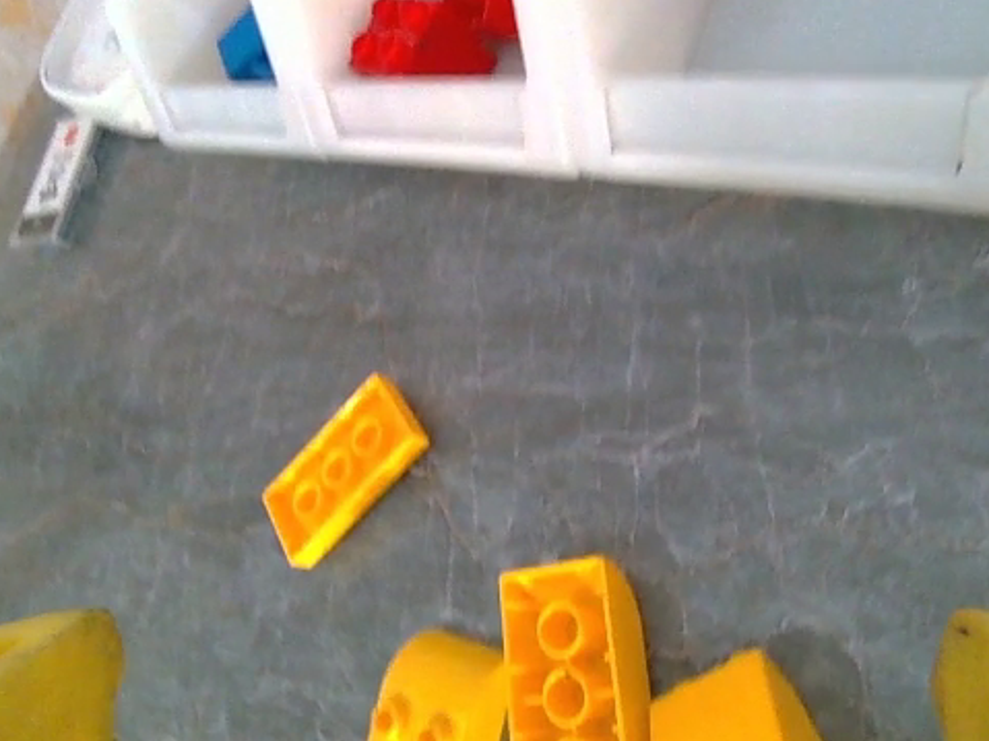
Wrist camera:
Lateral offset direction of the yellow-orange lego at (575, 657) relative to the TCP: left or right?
Right
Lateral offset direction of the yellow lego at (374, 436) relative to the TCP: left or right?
Left
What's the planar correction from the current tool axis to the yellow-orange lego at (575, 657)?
1.2 cm right and 8.6 cm down
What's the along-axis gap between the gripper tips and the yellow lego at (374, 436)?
About 16.4 cm
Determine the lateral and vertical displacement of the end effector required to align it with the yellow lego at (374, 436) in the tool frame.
5.2 cm left and 7.5 cm down
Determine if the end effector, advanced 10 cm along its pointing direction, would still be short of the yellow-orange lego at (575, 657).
No
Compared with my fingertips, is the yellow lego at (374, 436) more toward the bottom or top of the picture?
Top
